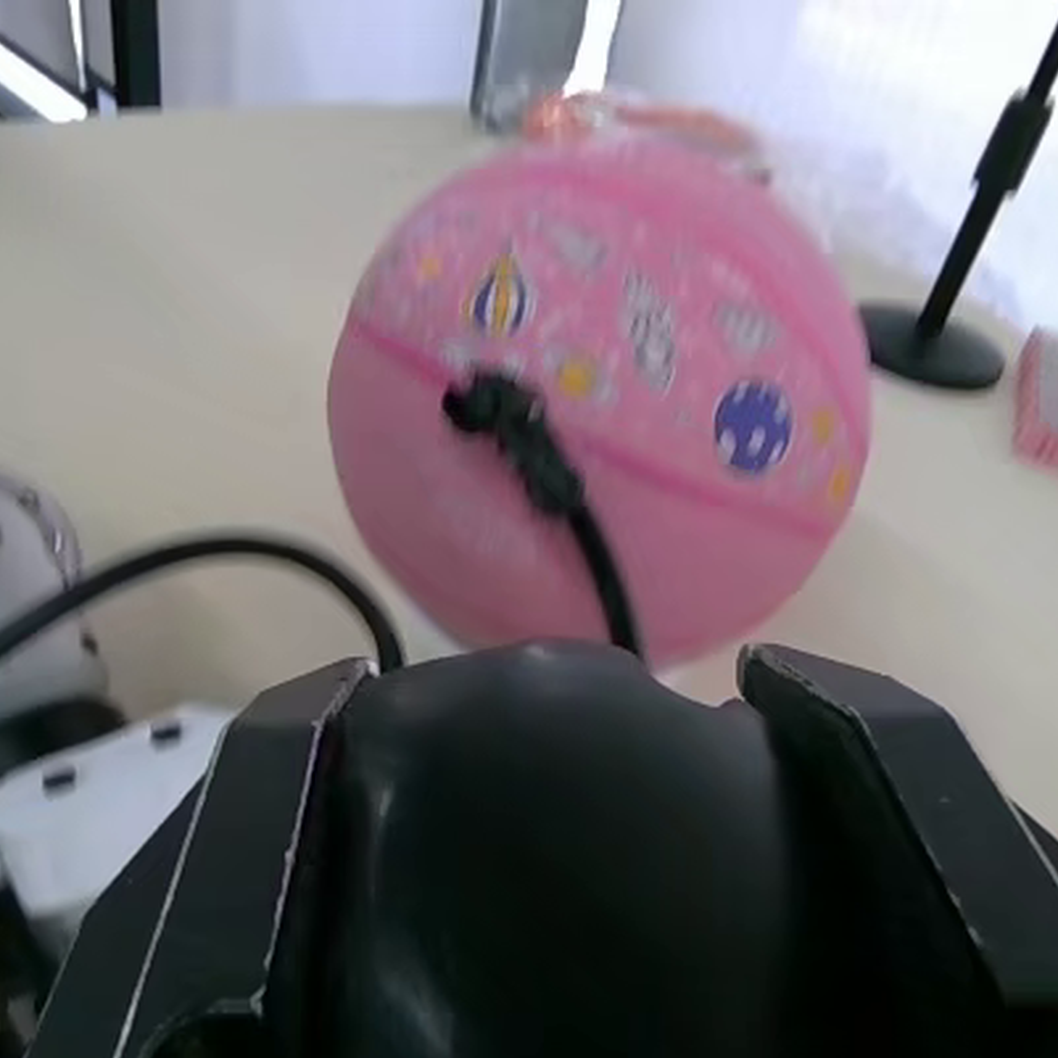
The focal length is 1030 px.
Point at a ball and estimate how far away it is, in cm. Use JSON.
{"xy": [608, 399], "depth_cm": 26.3}
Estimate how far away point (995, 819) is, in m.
0.064
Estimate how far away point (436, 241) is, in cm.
28.5
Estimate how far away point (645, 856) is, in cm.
6.7
